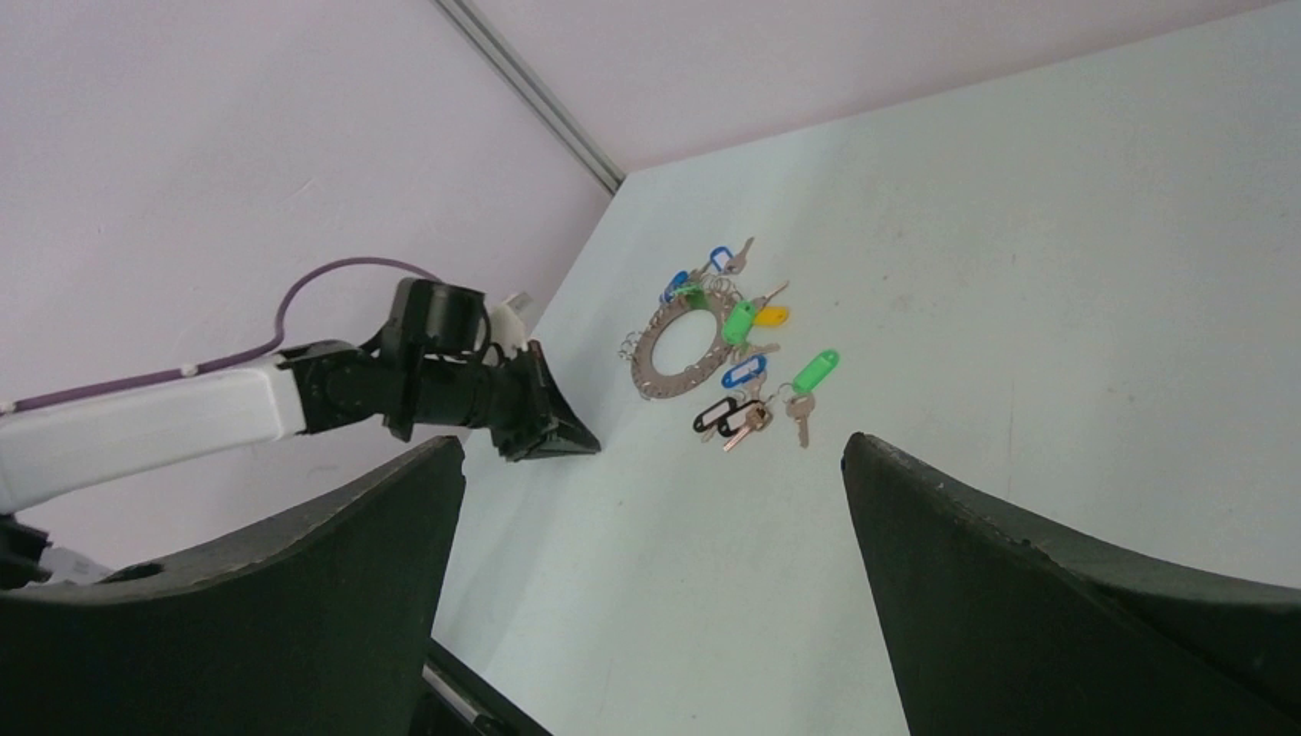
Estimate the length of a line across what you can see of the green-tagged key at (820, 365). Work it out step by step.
True span ≈ 4.9 cm
Edge pixels: (795, 391), (835, 351)
Span in the image = sqrt((835 - 795)^2 + (391 - 351)^2) = 57 px
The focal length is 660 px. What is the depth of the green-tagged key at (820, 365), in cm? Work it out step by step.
Distance = focal length * true span / span in the image = 660 * 4.9 / 57 = 56.7 cm
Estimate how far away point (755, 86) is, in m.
0.797
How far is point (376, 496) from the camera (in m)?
0.103
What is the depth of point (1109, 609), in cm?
6.3
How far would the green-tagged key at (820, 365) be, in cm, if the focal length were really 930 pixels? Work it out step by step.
Distance = focal length * true span / span in the image = 930 * 4.9 / 57 = 79.9 cm
